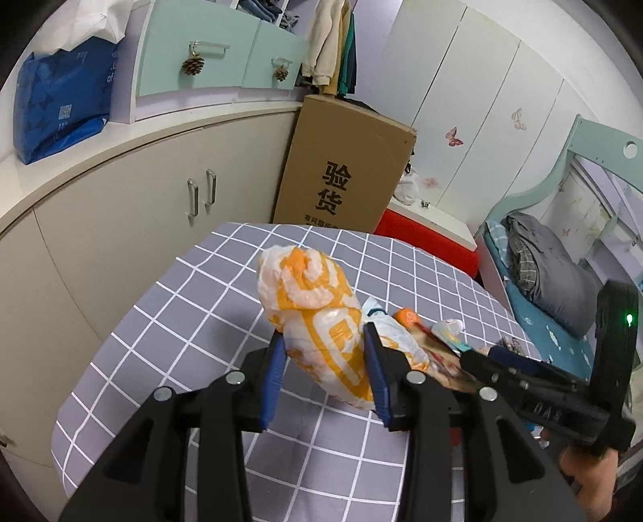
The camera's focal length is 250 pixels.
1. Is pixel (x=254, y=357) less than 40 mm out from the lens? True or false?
False.
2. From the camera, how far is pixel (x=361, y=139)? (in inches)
About 32 in.
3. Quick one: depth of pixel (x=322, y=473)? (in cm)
About 12 cm.
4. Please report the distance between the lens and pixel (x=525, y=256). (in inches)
About 40 in.
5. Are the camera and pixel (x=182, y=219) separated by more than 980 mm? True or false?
False.
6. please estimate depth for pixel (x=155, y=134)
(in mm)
About 305 mm.
